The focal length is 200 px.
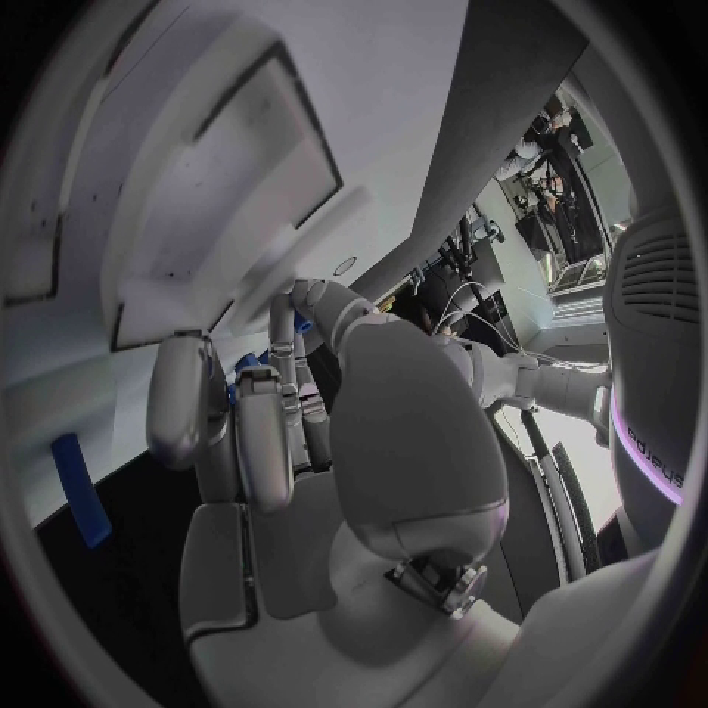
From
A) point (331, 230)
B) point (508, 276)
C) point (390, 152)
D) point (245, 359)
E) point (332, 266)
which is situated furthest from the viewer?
point (508, 276)

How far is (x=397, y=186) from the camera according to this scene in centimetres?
10.8

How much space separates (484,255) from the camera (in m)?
1.244

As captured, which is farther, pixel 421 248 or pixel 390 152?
pixel 421 248

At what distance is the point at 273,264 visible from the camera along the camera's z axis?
0.326 feet

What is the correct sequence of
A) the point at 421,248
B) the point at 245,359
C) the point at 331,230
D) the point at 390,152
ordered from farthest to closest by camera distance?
the point at 421,248
the point at 245,359
the point at 331,230
the point at 390,152

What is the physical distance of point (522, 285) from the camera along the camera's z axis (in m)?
2.126

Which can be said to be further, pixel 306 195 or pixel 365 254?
pixel 365 254

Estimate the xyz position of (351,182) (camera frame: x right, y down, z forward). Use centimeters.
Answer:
(0.1, -6.5, 8.1)

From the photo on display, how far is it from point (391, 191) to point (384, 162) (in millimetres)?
31

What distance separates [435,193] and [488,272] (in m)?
1.487

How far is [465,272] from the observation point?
68.1 centimetres

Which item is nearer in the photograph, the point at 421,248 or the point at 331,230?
the point at 331,230

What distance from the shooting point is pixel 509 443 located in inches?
59.10

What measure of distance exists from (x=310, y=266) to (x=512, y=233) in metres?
3.229

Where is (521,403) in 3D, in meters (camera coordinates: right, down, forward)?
(0.407, 0.095, 0.361)

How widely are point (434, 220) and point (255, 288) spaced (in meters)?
0.271

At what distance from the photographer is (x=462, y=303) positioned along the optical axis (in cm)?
136.2

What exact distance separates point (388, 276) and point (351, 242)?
320 mm

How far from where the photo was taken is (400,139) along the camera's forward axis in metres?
0.070

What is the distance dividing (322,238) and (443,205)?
214 mm

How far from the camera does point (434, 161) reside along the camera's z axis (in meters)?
0.113

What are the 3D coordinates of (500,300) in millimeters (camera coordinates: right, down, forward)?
(2167, -613, 2322)
